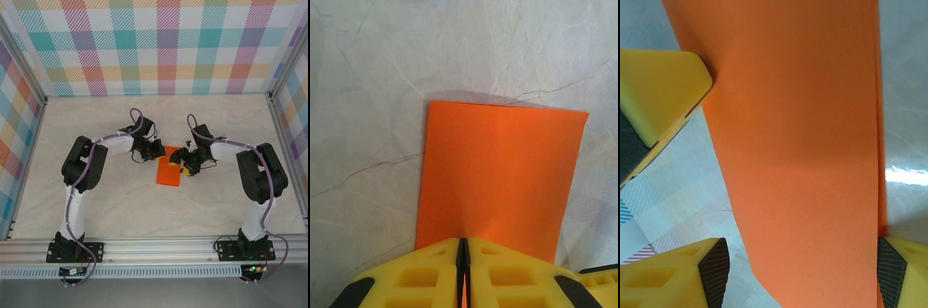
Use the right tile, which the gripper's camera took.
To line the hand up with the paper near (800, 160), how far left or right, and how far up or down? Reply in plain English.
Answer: Aiming the tool tip at the paper near (800, 160) without moving forward requires 0.000 meters to the left and 0.027 meters up.
